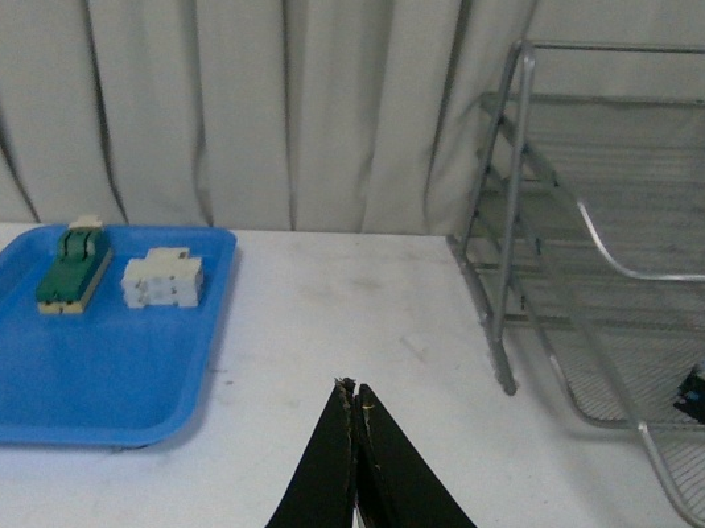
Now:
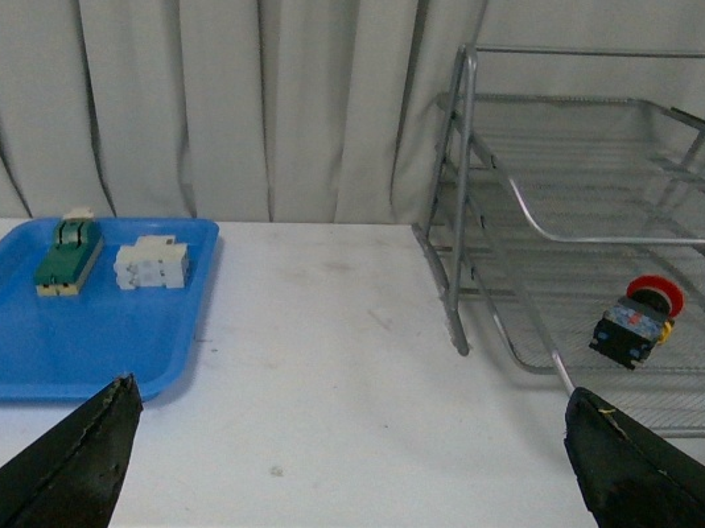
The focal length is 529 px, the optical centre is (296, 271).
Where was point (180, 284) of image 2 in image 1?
[193, 303]
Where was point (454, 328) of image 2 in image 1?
[498, 360]
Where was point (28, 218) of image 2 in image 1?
[34, 223]
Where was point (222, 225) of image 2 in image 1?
[240, 234]
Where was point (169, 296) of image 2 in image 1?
[181, 316]
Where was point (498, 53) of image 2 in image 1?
[552, 49]
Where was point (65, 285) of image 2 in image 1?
[69, 302]
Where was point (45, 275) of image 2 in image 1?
[48, 291]
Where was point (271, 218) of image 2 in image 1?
[293, 227]
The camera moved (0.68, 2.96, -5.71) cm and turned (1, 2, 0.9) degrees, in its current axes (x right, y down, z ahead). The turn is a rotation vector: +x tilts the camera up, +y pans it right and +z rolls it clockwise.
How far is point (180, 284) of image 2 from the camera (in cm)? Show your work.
Same point in image 1: (193, 303)
Lens distortion: small
With the camera's turn undone = (193, 303) rotated by (-1, -2, -0.9) degrees = (174, 314)
Parallax in y = 314 - 284 = 30 px
Pixels from centre = 314 - 271 = 43 px
Depth = (focal length * move down - pixels from centre * move ahead) / parallax = (529 * 2.96 - 43 * (-5.71)) / 30 = (1565.84 - (-245.53)) / 30 = 1811.37 / 30 = 60.4 cm
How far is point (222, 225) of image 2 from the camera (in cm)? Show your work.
Same point in image 1: (240, 234)
Lens distortion: small
With the camera's turn undone = (240, 234) rotated by (-1, -2, -0.9) degrees = (221, 244)
Parallax in y = 244 - 225 = 19 px
Pixels from centre = 244 - 271 = -27 px
Depth = (focal length * move down - pixels from centre * move ahead) / parallax = (529 * 2.96 - (-27) * (-5.71)) / 19 = (1565.84 - 154.17) / 19 = 1411.67 / 19 = 74.3 cm
